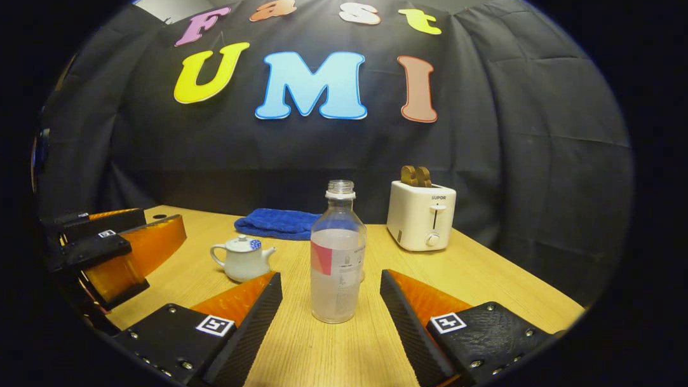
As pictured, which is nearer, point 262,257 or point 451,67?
point 262,257

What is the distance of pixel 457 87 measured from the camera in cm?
57.6

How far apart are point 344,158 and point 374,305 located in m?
0.46

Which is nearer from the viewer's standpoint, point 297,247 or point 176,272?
point 176,272

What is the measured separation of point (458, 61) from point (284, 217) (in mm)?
946

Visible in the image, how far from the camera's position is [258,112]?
0.54 m

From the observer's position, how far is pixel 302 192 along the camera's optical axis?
0.61 metres

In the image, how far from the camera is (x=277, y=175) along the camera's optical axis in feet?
1.94

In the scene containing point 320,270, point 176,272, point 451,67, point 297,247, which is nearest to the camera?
point 320,270

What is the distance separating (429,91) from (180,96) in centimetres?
92.9

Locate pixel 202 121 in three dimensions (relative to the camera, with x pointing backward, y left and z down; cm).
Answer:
(-53.0, 48.5, -28.4)

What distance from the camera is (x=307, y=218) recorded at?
570 mm

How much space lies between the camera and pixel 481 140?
0.60 metres

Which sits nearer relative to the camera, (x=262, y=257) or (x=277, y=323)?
(x=277, y=323)

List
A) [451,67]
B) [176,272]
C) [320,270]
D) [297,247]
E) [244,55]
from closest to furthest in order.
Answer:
[320,270], [176,272], [297,247], [244,55], [451,67]

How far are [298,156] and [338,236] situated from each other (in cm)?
45.8

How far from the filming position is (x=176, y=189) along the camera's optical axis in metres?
0.57

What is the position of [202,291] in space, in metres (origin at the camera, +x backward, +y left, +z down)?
(-0.208, 0.204, 0.167)

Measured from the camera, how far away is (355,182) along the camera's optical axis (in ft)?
2.01

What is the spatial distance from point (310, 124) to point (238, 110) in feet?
0.82

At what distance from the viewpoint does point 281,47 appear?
0.51 meters

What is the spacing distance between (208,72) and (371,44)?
2.046 feet

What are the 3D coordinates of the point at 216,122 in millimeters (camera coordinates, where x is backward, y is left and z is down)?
(-537, 421, -269)
